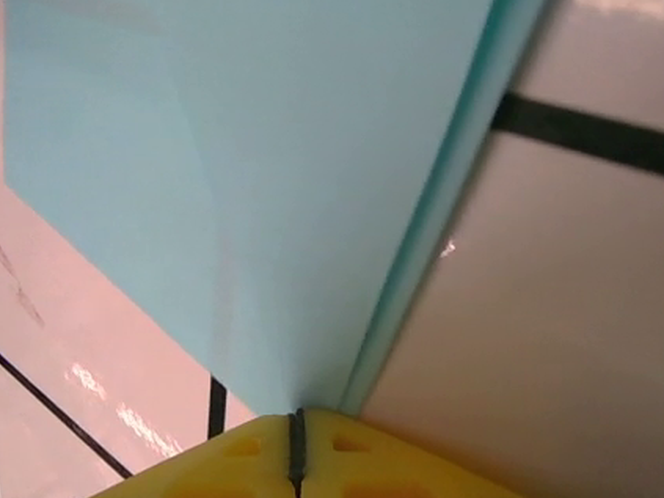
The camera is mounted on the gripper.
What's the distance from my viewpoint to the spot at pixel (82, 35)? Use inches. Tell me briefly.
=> The depth is 3.9 inches.
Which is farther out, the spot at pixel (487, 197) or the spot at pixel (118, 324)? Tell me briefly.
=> The spot at pixel (118, 324) is further away.
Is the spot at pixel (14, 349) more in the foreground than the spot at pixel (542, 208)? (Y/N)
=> N
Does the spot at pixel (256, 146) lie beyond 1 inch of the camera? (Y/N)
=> Y
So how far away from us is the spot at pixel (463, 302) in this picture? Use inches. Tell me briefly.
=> Somewhere near 2.9 inches.
